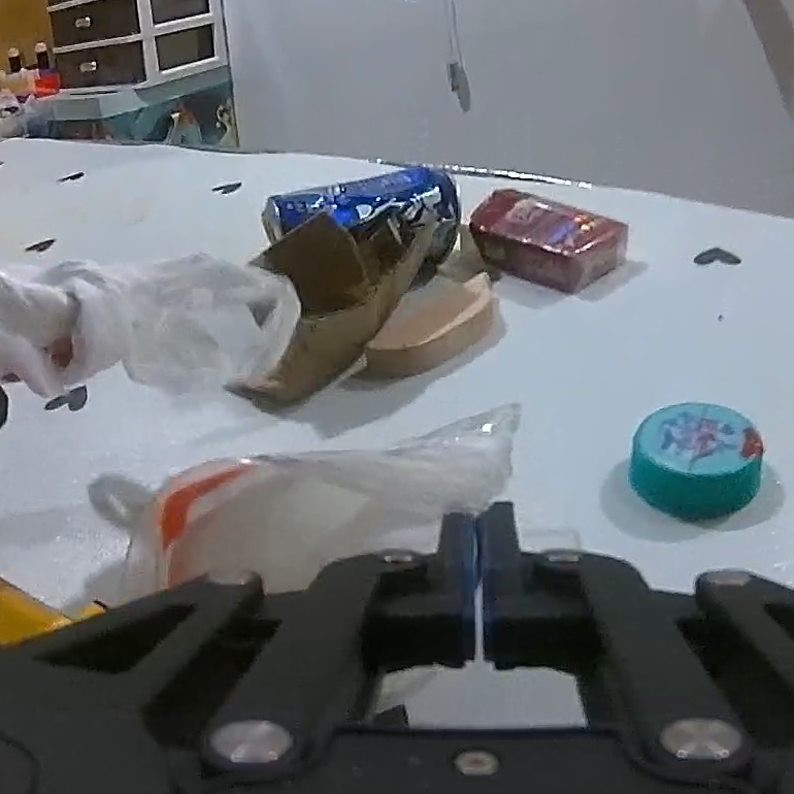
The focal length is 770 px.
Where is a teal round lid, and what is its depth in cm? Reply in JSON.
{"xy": [696, 459], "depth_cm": 25.8}
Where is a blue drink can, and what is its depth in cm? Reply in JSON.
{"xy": [364, 204], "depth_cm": 40.7}
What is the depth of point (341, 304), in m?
0.358
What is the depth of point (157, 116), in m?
1.328
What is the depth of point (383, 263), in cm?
37.6
